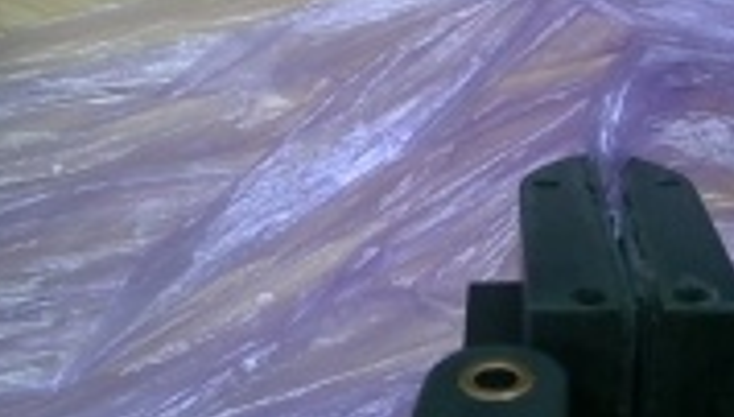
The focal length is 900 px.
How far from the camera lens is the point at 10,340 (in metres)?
0.185

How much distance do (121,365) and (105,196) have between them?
0.142 feet

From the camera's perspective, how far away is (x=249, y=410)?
165mm

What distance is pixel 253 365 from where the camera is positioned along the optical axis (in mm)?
171

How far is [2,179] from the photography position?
0.208 m

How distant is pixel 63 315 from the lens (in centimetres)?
18.6

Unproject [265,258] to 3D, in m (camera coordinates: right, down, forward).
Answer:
(-0.019, 0.010, 0.184)

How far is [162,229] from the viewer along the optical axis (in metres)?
0.198

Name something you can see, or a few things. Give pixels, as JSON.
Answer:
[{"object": "bag", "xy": [274, 179]}]

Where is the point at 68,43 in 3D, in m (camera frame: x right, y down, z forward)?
(-0.073, -0.042, 0.239)

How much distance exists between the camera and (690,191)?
0.315 ft

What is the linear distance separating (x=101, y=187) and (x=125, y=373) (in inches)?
1.89

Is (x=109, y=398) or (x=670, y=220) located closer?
(x=670, y=220)

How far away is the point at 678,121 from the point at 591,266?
0.077 metres

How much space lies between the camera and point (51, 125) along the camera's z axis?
0.716ft
